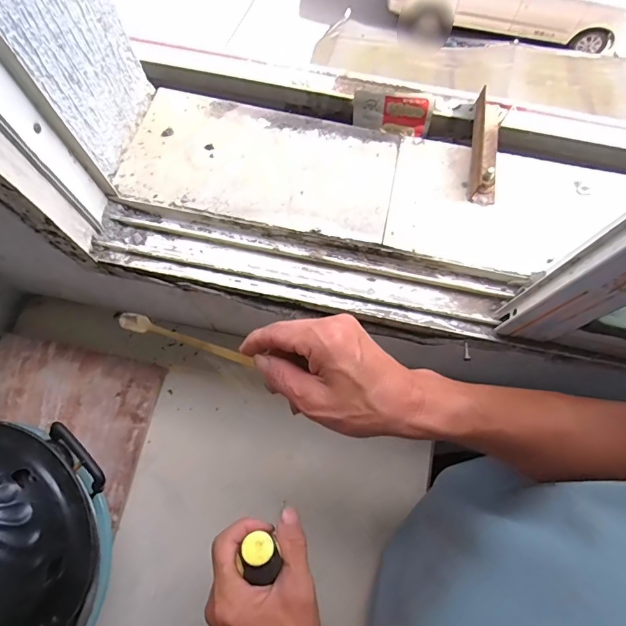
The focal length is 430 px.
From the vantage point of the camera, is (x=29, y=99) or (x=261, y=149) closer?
(x=29, y=99)

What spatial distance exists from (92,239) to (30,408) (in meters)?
0.287

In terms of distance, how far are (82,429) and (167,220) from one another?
308 mm

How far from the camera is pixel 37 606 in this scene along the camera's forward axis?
15.05 inches

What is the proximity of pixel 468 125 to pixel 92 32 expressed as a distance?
0.383 meters

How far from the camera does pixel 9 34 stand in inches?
11.32

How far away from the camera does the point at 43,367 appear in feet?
1.881

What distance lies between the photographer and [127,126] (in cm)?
45.1

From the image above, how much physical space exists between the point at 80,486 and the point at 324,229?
352 millimetres

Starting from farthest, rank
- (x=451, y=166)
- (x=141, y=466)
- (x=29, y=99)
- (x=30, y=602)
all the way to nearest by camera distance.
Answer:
(x=141, y=466)
(x=451, y=166)
(x=30, y=602)
(x=29, y=99)

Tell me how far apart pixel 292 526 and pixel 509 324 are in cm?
25.2

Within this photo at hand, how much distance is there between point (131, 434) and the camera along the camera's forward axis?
0.549 meters

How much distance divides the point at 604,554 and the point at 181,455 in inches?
18.64

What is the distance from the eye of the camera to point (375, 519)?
1.781 feet

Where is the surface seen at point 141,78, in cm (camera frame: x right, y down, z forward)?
(-18.1, -24.7, 45.4)

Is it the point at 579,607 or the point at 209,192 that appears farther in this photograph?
the point at 209,192

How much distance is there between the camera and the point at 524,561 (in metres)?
0.260

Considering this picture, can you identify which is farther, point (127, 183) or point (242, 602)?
point (127, 183)

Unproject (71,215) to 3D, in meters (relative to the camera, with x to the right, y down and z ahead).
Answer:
(-0.209, -0.085, 0.372)

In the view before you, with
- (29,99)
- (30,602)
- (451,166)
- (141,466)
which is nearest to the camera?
(29,99)

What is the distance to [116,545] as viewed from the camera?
0.518 m

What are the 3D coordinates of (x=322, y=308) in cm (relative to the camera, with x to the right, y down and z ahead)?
(0.9, -0.4, 40.2)

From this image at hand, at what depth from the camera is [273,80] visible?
49.0cm
